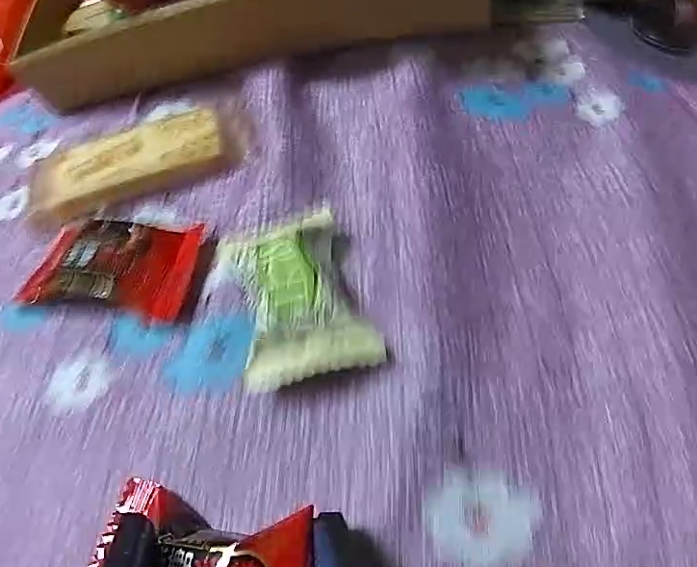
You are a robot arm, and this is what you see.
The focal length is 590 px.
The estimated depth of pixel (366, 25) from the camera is 8 inches.
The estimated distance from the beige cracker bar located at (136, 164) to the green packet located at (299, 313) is 4 inches.
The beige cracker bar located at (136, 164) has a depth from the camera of 8 inches.
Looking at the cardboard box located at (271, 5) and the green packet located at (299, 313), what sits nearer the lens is the green packet.
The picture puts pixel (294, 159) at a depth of 8 inches.
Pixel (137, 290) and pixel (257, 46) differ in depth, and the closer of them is pixel (137, 290).
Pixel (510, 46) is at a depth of 10 inches.
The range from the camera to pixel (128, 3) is 8 inches.
